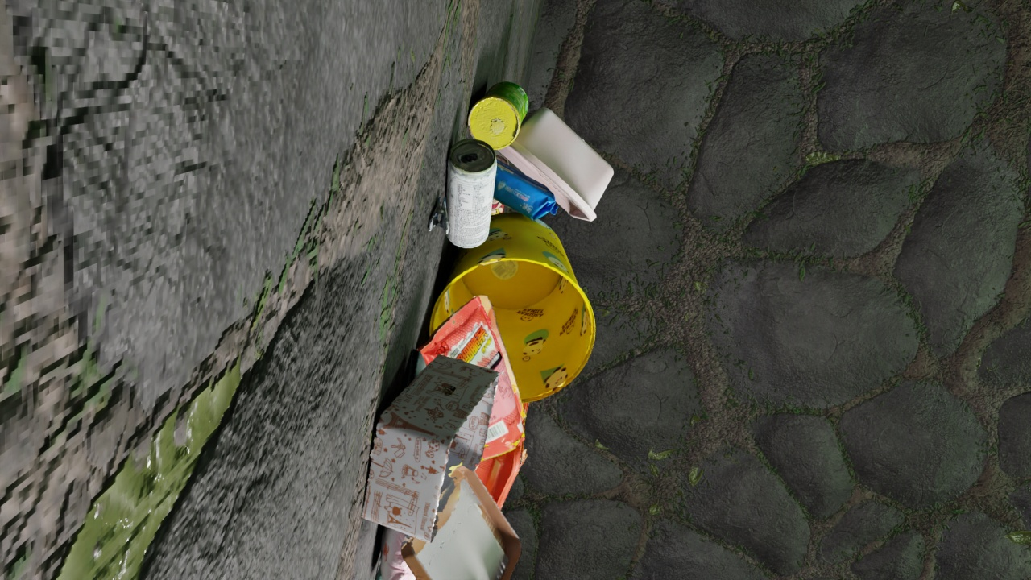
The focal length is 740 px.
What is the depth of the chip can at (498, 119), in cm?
108.7
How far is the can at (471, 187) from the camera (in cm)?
91.9
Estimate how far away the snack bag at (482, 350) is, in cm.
99.5
